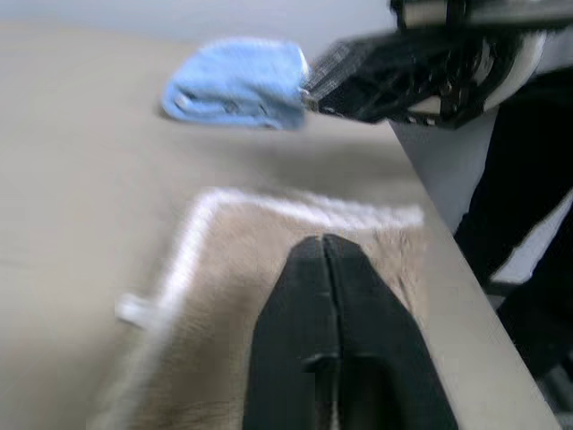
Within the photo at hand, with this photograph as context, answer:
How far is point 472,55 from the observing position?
14.8 centimetres

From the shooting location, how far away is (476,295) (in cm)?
22.5

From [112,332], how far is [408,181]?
26.8 cm

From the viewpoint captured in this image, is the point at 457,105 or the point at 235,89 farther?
the point at 235,89

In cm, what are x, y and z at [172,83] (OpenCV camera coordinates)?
(-11.2, -13.0, 34.2)

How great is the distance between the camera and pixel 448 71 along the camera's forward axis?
0.478 ft

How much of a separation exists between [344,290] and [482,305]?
191 mm

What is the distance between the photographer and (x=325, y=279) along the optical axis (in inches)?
2.83

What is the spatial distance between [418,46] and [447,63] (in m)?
0.019

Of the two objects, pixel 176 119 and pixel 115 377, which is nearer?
pixel 115 377

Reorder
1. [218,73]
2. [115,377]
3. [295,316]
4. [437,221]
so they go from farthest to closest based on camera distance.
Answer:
[218,73] → [437,221] → [115,377] → [295,316]

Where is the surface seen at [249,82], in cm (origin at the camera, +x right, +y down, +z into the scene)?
(-3.7, -13.2, 34.6)

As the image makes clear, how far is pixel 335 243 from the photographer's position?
86mm

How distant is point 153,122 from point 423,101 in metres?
0.289

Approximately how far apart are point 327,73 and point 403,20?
0.193ft

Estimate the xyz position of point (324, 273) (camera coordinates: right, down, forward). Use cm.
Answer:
(0.8, 1.2, 7.4)

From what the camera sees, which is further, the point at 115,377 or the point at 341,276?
the point at 115,377

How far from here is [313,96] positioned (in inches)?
4.52

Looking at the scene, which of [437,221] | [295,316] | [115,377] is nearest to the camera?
[295,316]

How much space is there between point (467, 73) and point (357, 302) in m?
0.135

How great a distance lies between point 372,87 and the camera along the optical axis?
0.122 meters

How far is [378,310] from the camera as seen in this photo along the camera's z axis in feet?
0.212

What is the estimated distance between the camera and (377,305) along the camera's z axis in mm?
66
